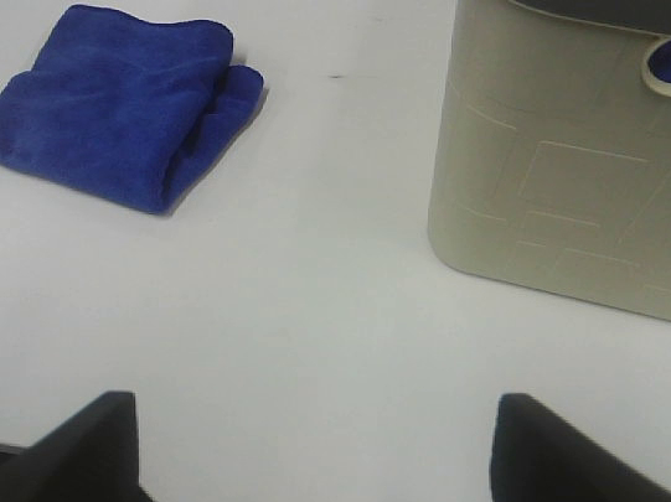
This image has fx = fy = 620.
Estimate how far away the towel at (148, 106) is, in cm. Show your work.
Real size ~ 15.9 cm
Opposite edges: (31, 68), (234, 134)
Size in pixels = sqrt((234 - 31)**2 + (134 - 68)**2) = 213 px
Depth = focal length * real size / size in pixels = 620 * 15.9 / 213 = 46.3 cm
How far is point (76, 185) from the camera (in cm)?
41.9
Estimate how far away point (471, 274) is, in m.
0.388
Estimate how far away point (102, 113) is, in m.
0.440
